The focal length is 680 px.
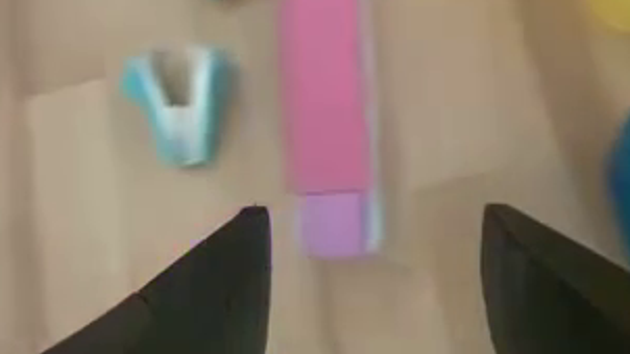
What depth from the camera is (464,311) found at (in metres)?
0.295

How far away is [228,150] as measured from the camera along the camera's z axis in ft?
1.045

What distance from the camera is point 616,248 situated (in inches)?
11.37

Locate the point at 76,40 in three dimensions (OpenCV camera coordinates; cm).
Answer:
(-12.1, -6.9, 33.7)

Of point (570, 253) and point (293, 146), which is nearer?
point (570, 253)

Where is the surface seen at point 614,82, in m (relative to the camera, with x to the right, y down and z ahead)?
(0.133, -0.042, 0.297)

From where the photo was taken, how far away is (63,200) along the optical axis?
327 millimetres

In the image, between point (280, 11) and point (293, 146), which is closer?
point (293, 146)

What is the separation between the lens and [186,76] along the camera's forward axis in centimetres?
32.7

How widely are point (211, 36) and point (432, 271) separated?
0.501ft

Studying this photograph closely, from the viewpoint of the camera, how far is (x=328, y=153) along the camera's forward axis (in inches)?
10.16

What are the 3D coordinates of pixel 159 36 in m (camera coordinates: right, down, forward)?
(-0.077, -0.070, 0.331)

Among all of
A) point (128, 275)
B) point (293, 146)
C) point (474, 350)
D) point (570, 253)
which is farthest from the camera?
point (128, 275)

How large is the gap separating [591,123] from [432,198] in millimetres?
77

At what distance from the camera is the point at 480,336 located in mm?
293

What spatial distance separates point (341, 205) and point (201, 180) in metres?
0.085

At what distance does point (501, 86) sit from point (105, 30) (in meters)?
0.196

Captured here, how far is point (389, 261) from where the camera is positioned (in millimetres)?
302

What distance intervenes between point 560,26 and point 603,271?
247 millimetres

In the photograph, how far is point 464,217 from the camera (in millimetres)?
300

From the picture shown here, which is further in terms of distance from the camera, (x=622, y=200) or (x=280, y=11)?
(x=280, y=11)

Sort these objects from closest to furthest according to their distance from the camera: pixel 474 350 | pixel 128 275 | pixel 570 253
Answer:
pixel 570 253
pixel 474 350
pixel 128 275

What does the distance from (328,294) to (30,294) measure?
0.142 meters
